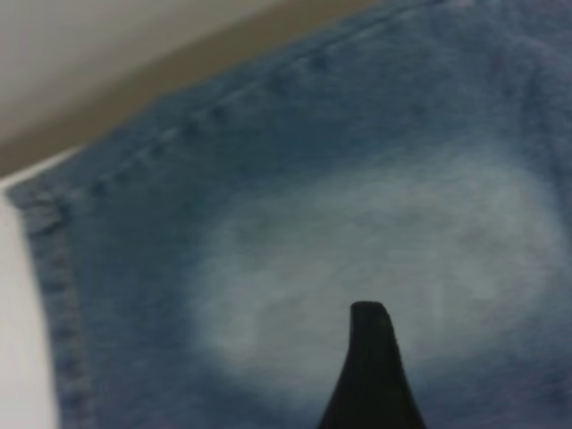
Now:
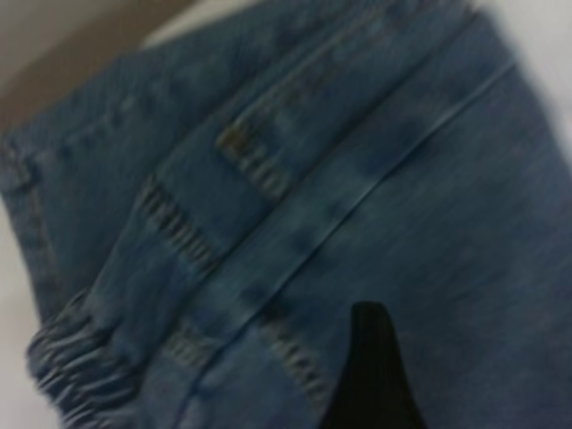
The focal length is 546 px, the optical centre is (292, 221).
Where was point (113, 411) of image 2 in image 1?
out of view
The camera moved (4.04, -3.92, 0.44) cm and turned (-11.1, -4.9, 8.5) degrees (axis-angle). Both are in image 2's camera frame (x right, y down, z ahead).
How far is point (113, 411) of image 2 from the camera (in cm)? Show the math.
In image 1: out of view, so can't triangulate
Estimated depth ≈ 26.9 cm
